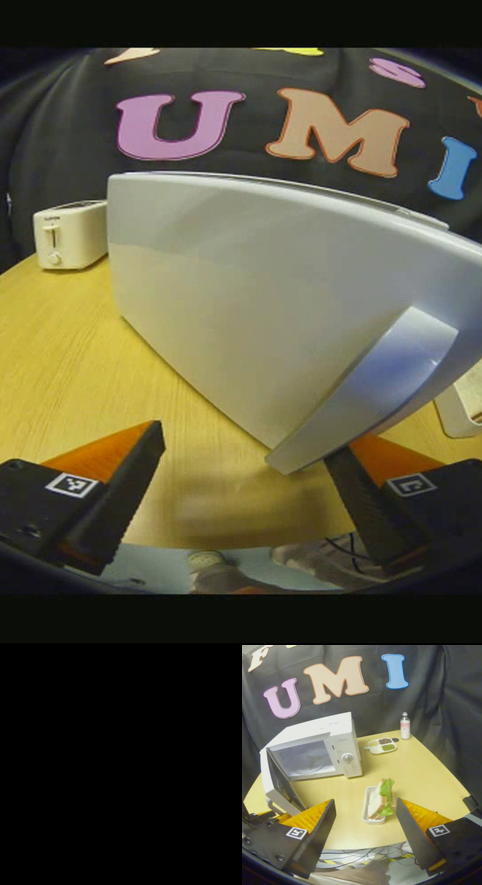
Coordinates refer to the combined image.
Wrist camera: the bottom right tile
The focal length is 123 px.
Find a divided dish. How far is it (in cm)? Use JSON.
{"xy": [380, 745], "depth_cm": 73.5}
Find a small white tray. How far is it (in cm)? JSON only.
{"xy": [364, 809], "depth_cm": 37.0}
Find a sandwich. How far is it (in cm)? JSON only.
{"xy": [380, 797], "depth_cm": 30.6}
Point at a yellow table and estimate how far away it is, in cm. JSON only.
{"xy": [425, 778], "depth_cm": 46.3}
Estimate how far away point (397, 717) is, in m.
0.828
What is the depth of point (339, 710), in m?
0.742
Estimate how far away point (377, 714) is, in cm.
80.2
